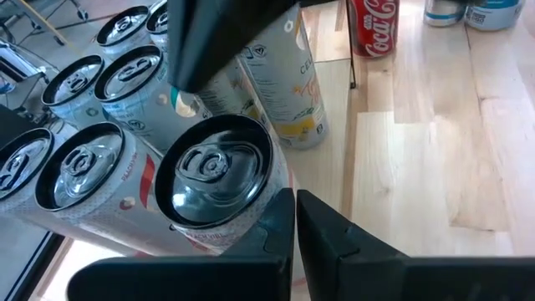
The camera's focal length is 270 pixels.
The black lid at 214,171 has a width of 0.054 m.
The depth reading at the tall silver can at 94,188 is 0.128 m.
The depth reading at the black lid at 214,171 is 0.113 m.
